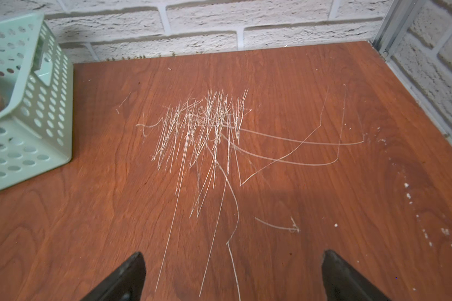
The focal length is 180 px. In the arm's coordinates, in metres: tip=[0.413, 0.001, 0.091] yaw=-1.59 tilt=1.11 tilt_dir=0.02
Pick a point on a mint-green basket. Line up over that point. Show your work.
Mint-green basket: at (27, 134)
Going straight down, the gripper lands at: (245, 281)
Error right in the picture ≈ -0.217 m
Error up in the picture ≈ 0.110 m
Picture right, in the arm's axes = (cos(yaw), sin(yaw)) = (cos(-1.59), sin(-1.59)) = (-0.019, -1.000)
Picture up, in the arm's axes = (-sin(yaw), cos(yaw)) = (1.000, -0.019)
Move = error right × picture right + error up × picture up = -0.217 × (-0.019, -1.000) + 0.110 × (1.000, -0.019) = (0.114, 0.215) m
Target = tip + move = (0.413, 0.001) + (0.114, 0.215) = (0.527, 0.216) m
Distance to move = √(0.114² + 0.215²) = 0.243 m
Lined up already (within 0.02 m)? 0.243 ≥ 0.02, so no
